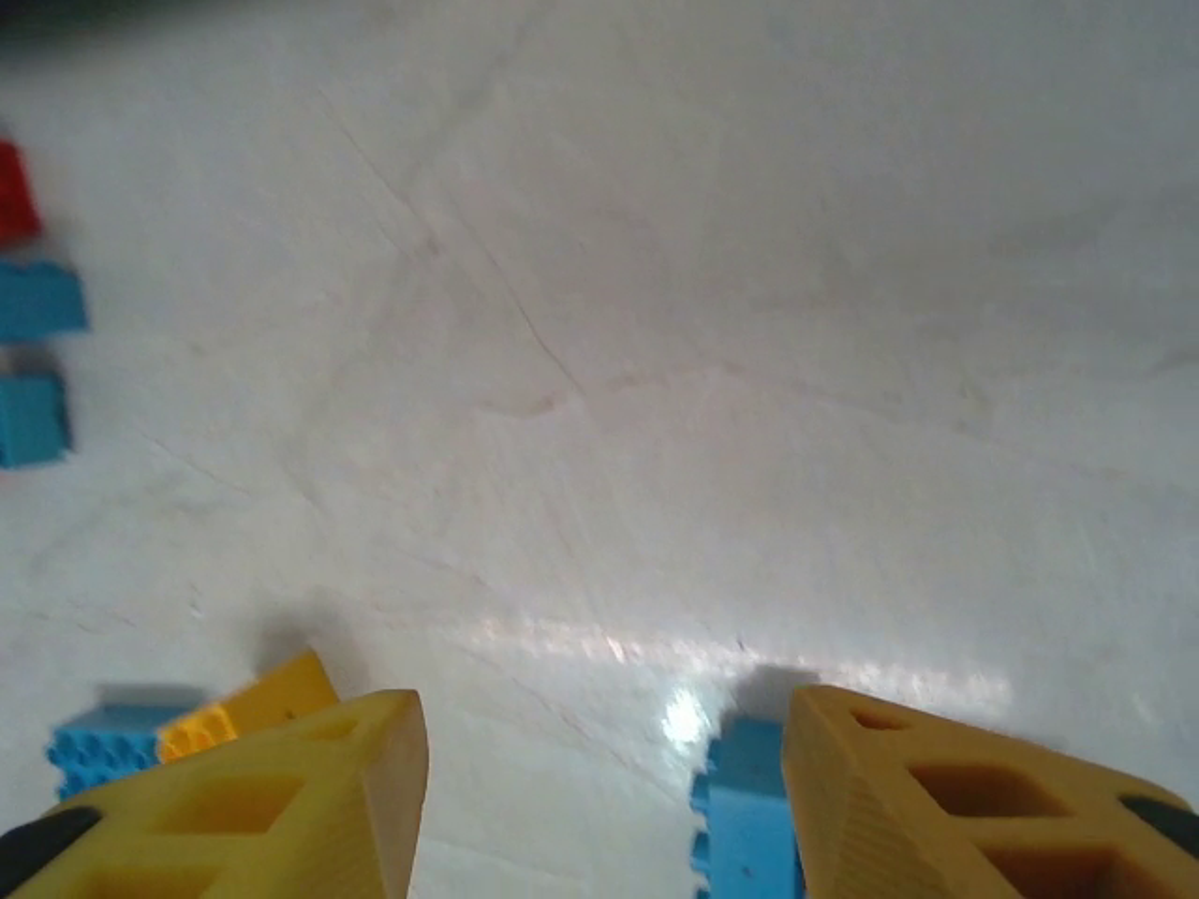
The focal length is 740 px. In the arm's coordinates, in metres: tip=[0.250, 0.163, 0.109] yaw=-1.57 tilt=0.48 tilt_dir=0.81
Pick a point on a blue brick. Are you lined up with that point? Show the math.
Blue brick: at (735, 808)
Spot straight below the gripper: (740, 542)
Offset right in the picture ≈ 0.006 m
Offset up in the picture ≈ -0.053 m
Picture right, in the arm's axes = (cos(yaw), sin(yaw)) = (cos(-1.57), sin(-1.57)) = (0.001, -1.000)
Picture up, in the arm's axes = (-sin(yaw), cos(yaw)) = (1.000, 0.001)
Move = offset right × picture right + offset up × picture up = 0.006 × (0.001, -1.000) + (-0.053) × (1.000, 0.001) = (-0.053, -0.006) m
Goal = tip + move = (0.250, 0.163) + (-0.053, -0.006) = (0.197, 0.157) m
Distance to move = √((-0.053)² + (-0.006)²) = 0.053 m
Lined up (within 0.02 m)? 0.053 ≥ 0.02, so no
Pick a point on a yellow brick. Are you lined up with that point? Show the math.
Yellow brick: at (253, 699)
Spot straight below the gripper: (740, 542)
Offset right in the picture ≈ -0.140 m
Offset up in the picture ≈ -0.055 m
Picture right, in the arm's axes = (cos(yaw), sin(yaw)) = (cos(-1.57), sin(-1.57)) = (0.001, -1.000)
Picture up, in the arm's axes = (-sin(yaw), cos(yaw)) = (1.000, 0.001)
Move = offset right × picture right + offset up × picture up = -0.140 × (0.001, -1.000) + (-0.055) × (1.000, 0.001) = (-0.055, 0.140) m
Goal = tip + move = (0.250, 0.163) + (-0.055, 0.140) = (0.195, 0.303) m
Distance to move = √((-0.055)² + 0.140²) = 0.150 m
Lined up (within 0.02 m)? 0.150 ≥ 0.02, so no
